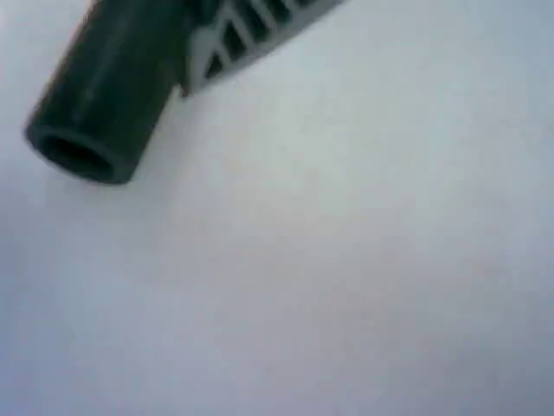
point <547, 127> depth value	156 mm
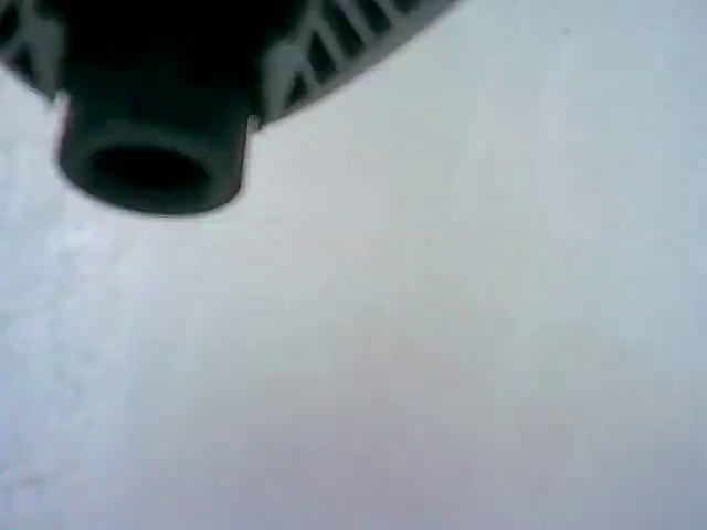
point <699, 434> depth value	226 mm
